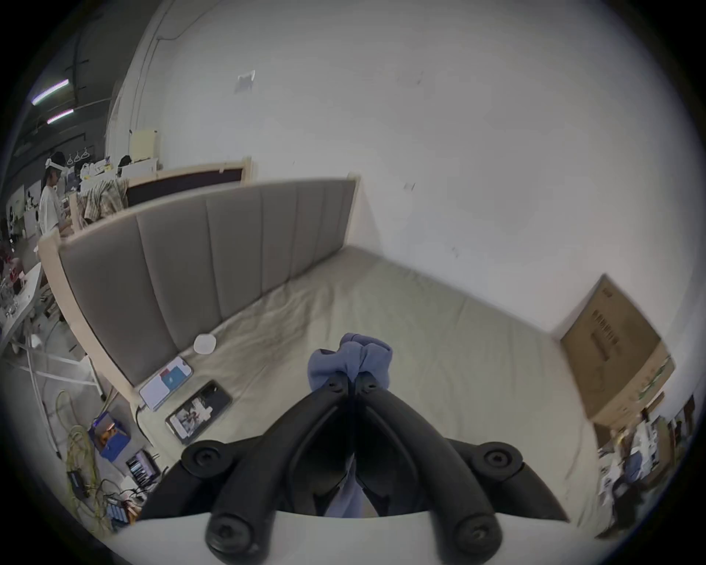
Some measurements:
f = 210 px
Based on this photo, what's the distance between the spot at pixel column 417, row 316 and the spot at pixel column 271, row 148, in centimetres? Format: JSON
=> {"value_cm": 132.3}
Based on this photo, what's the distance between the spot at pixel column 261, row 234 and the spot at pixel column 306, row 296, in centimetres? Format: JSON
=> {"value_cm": 25.6}
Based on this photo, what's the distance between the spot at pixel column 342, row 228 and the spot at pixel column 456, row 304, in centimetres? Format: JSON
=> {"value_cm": 66.1}
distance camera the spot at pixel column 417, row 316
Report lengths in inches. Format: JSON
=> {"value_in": 29.0}
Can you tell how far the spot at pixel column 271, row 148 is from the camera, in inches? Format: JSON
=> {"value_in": 44.1}
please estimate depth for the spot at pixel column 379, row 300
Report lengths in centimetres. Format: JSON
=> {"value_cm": 76.9}
